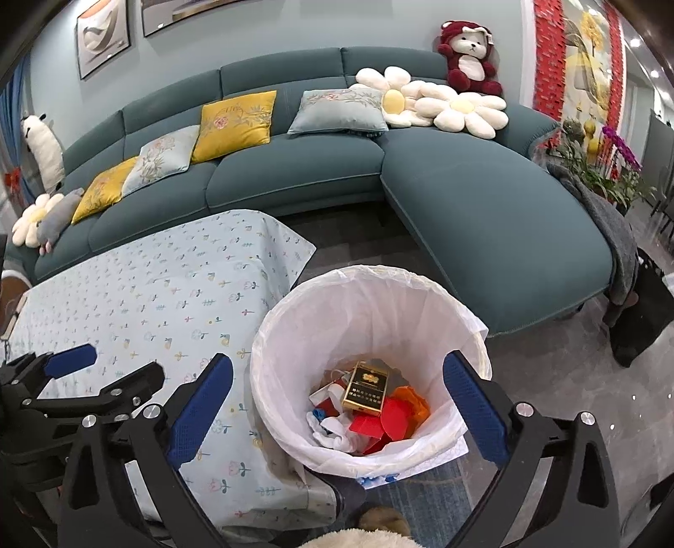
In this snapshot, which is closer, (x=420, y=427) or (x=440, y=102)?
(x=420, y=427)

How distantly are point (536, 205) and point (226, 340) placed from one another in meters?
0.79

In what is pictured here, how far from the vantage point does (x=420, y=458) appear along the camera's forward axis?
175 millimetres

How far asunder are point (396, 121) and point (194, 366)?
1298 millimetres

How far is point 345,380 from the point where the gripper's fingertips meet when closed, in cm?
28.1

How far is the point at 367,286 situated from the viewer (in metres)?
0.35

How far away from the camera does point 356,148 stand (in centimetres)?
91.5

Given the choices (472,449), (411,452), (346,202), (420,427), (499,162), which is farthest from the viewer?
(346,202)

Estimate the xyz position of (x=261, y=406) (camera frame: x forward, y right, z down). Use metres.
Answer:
(0.217, -0.072, 0.114)

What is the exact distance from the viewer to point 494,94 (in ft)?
3.68

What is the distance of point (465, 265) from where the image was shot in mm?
499

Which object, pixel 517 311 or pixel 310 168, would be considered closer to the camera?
pixel 517 311

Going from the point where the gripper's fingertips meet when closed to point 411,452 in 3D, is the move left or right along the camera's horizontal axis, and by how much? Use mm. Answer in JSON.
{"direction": "right", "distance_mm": 59}

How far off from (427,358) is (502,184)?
59.9cm

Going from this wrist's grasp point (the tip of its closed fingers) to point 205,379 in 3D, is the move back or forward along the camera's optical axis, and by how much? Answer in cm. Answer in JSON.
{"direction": "back", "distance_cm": 4.2}

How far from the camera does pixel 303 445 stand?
187 millimetres

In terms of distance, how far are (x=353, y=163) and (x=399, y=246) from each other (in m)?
0.40

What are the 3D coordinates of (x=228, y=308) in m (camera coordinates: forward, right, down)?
(0.343, -0.155, 0.035)

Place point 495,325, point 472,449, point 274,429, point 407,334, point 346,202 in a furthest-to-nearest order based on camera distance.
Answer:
1. point 346,202
2. point 472,449
3. point 495,325
4. point 407,334
5. point 274,429

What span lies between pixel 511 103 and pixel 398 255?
1.17 m

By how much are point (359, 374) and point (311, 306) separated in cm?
13.4

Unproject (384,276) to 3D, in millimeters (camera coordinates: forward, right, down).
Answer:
(337, 60, -9)

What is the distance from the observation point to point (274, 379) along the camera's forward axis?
27.4 cm

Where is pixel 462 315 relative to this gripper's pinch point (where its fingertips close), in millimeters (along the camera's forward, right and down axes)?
(151, 143, 1)

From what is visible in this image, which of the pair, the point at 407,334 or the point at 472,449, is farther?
the point at 472,449

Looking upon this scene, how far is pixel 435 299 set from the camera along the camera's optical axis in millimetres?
316

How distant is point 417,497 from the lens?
45.8 cm
